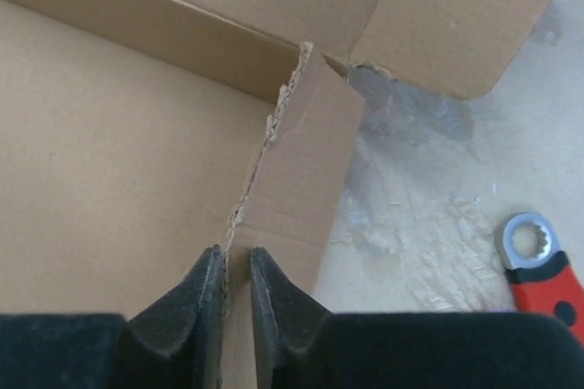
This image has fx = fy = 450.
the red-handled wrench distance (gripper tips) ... 19.4 cm
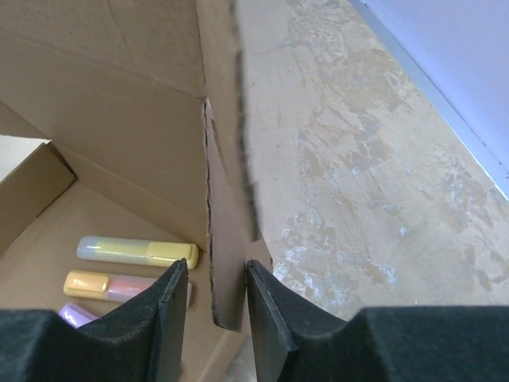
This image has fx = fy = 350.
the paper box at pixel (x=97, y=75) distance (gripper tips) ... 8.8 cm
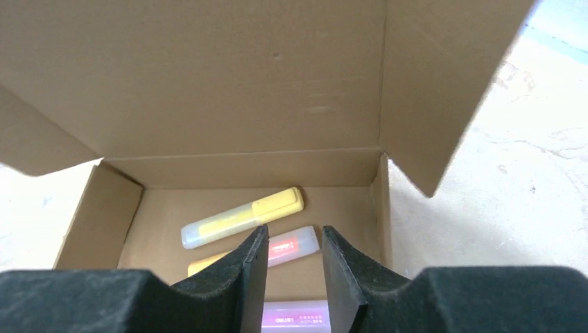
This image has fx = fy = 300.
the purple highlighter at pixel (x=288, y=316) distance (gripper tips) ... 12.4 cm
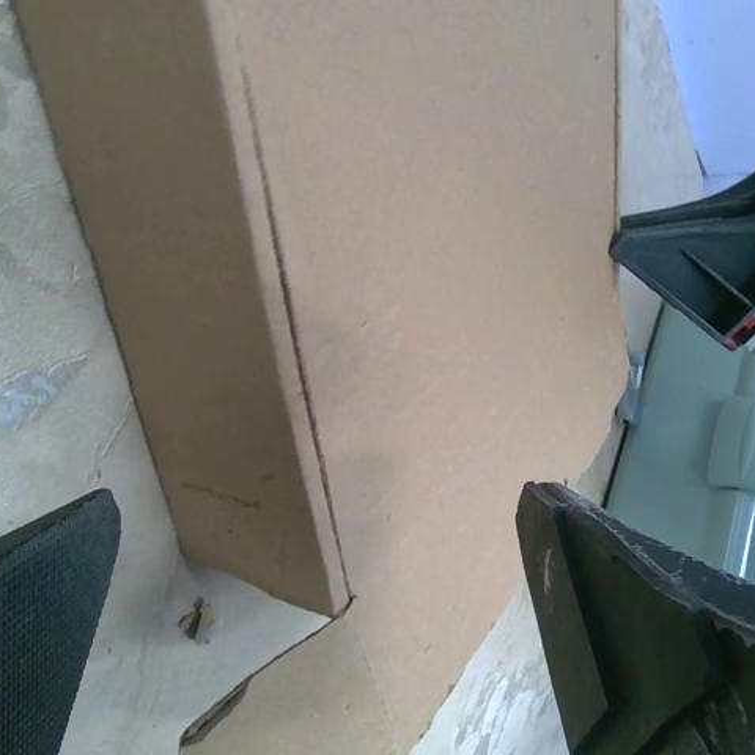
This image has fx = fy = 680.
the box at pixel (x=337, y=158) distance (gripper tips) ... 7.6 cm
